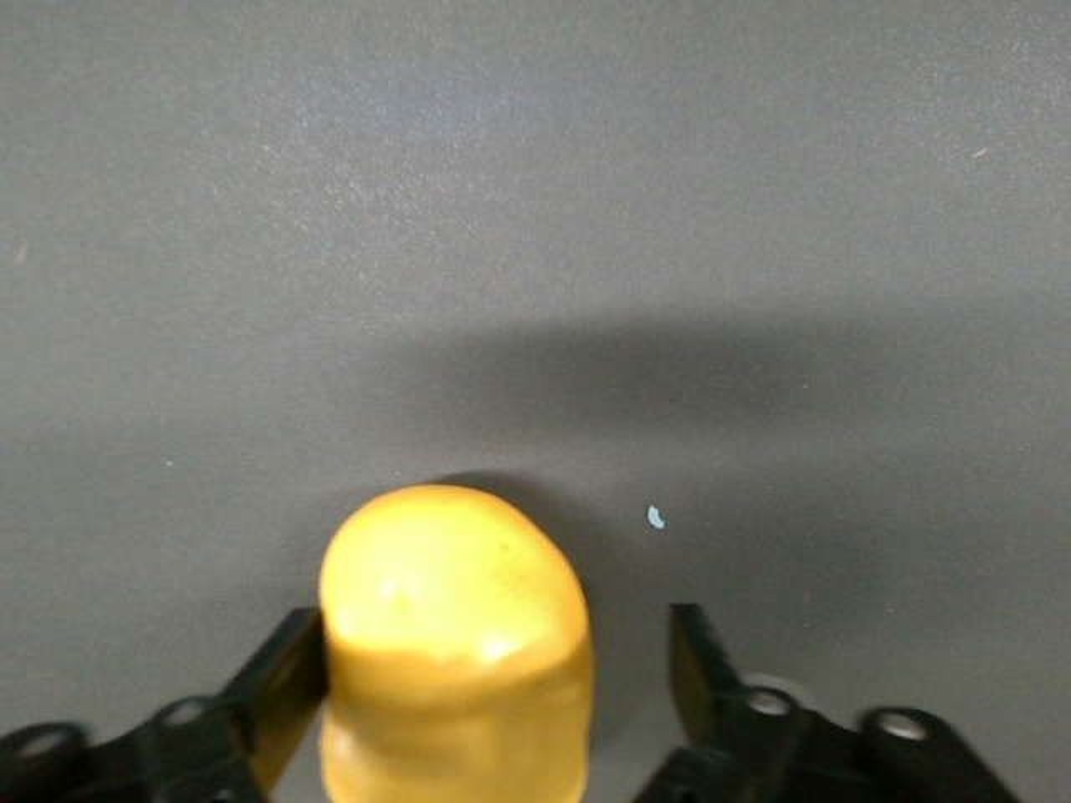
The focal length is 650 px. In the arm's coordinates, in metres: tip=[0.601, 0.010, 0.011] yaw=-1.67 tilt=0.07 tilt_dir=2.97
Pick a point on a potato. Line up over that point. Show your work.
Potato: at (456, 646)
Where the gripper would land: (500, 653)
Gap right in the image ≈ -0.006 m
Gap up in the image ≈ 0.021 m
Image right, in the arm's axes = (cos(yaw), sin(yaw)) = (cos(-1.67), sin(-1.67)) = (-0.099, -0.995)
Image up, in the arm's axes = (-sin(yaw), cos(yaw)) = (0.995, -0.099)
Move = gap right · image right + gap up · image up = -0.006 · (-0.099, -0.995) + 0.021 · (0.995, -0.099) = (0.021, 0.004) m
Goal = tip + move = (0.601, 0.010) + (0.021, 0.004) = (0.622, 0.014) m
Length of the move = √(0.021² + 0.004²) = 0.021 m
Already lined up (within 0.02 m)? 0.021 ≥ 0.02, so no
